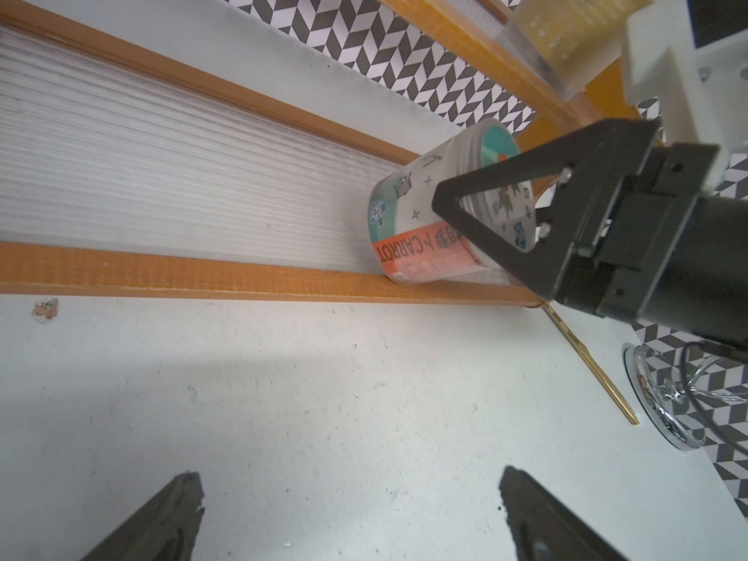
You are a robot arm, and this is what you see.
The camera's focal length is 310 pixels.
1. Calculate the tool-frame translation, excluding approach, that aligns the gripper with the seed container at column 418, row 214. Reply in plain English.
Move 2.3 inches to the right and 1.6 inches up.
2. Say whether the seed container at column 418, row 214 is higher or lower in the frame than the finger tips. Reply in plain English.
The seed container at column 418, row 214 is higher in the frame.
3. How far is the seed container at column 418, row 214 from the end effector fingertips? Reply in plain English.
About 6.2 inches straight-line.
